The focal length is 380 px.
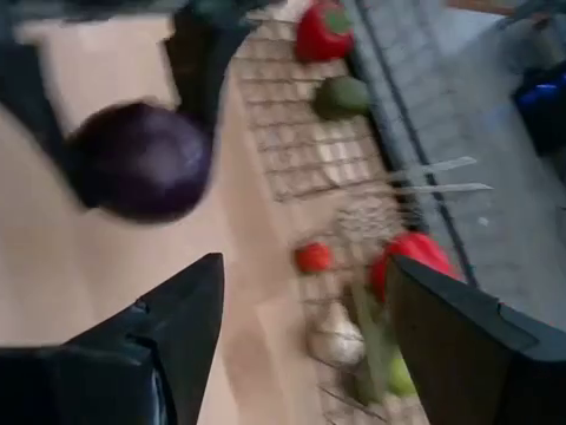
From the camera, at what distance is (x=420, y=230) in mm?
521

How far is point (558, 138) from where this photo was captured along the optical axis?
8.399 ft

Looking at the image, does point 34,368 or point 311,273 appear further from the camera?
point 311,273

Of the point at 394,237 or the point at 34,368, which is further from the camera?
the point at 394,237

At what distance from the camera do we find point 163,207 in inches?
7.08

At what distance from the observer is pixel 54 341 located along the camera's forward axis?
29.0 centimetres

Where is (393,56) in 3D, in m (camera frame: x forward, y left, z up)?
(2.208, -0.628, 0.894)

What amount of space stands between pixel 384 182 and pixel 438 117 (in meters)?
1.922

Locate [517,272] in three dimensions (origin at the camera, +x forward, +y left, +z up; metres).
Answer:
(2.116, -1.266, -0.323)

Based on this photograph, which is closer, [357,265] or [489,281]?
[357,265]

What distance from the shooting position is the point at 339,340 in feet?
1.276

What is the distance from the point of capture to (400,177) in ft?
1.745

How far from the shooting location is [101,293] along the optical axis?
316 mm

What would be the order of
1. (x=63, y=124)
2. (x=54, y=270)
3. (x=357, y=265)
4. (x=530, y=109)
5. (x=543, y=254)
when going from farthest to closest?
(x=530, y=109), (x=543, y=254), (x=357, y=265), (x=54, y=270), (x=63, y=124)

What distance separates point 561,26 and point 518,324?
369.3 centimetres

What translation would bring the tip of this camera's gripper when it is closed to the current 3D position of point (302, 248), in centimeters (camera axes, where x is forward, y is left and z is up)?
(30.9, -1.5, -2.1)

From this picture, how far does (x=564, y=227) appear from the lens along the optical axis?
2499 mm

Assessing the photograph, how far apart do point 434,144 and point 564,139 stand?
3.500 ft

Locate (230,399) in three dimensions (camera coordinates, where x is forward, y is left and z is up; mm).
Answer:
(349, 49, -172)

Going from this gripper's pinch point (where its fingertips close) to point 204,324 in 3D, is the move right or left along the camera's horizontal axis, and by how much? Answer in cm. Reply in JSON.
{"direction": "left", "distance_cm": 2.3}

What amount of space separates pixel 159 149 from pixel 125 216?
3.8 cm

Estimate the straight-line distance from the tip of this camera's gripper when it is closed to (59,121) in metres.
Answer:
0.123

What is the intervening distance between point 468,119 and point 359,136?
216.2cm

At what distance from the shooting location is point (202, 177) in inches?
7.40

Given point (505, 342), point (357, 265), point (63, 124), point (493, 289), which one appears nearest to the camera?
point (505, 342)

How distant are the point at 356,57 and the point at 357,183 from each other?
0.193 metres

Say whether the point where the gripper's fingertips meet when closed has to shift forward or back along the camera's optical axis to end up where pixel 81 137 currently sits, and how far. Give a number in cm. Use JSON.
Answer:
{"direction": "forward", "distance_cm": 6.3}
